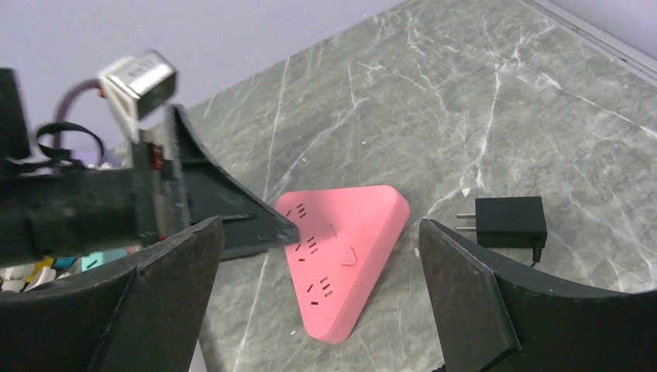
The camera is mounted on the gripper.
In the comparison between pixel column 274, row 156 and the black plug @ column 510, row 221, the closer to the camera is the black plug @ column 510, row 221.
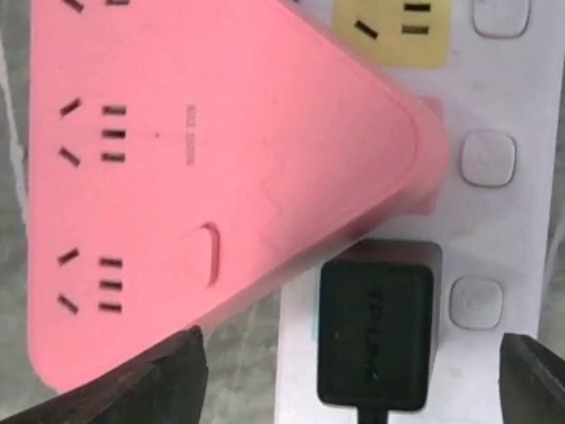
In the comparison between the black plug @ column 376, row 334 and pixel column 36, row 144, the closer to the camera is the black plug @ column 376, row 334.
